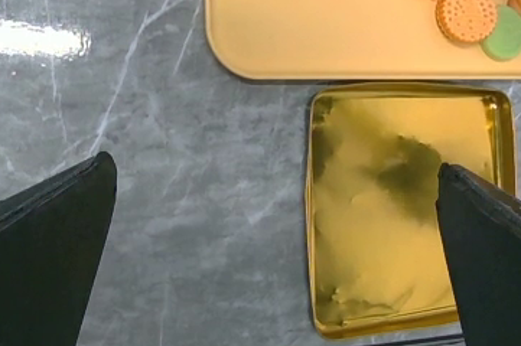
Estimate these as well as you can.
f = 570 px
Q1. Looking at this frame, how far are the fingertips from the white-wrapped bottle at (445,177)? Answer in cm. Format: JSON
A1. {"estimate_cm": null}

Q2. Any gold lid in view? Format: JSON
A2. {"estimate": true}

